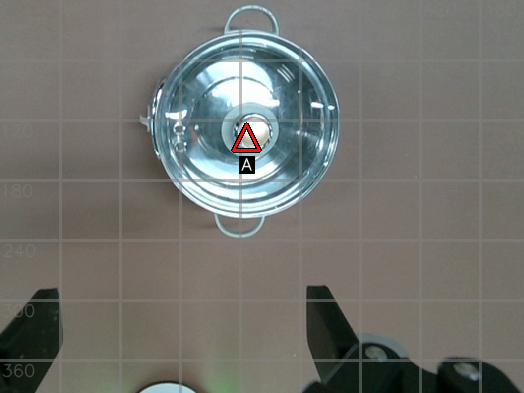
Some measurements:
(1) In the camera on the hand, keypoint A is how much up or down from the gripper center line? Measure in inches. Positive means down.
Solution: -1.1
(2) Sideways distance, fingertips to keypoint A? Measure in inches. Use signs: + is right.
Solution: 2.2
